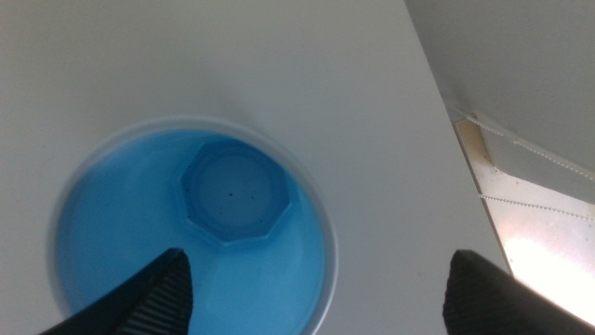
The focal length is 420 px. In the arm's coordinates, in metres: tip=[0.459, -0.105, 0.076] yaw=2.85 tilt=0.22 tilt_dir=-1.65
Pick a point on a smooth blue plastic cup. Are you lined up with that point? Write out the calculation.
Smooth blue plastic cup: pixel (191, 185)
Going straight down, the gripper lands at: (320, 215)
Gap right in the image ≈ -0.057 m
Gap up in the image ≈ 0.013 m
Image right, in the arm's axes = (cos(yaw), sin(yaw)) = (cos(2.85), sin(2.85)) = (-0.958, 0.287)
Image up, in the arm's axes = (-sin(yaw), cos(yaw)) = (-0.287, -0.958)
Move = gap right × image right + gap up × image up = -0.057 × (-0.958, 0.287) + 0.013 × (-0.287, -0.958) = (0.051, -0.029) m
New position = tip + move = (0.459, -0.105) + (0.051, -0.029) = (0.510, -0.134) m
Distance to move = √(0.051² + (-0.029)²) = 0.059 m
Lined up (within 0.02 m)? 0.059 ≥ 0.02, so no
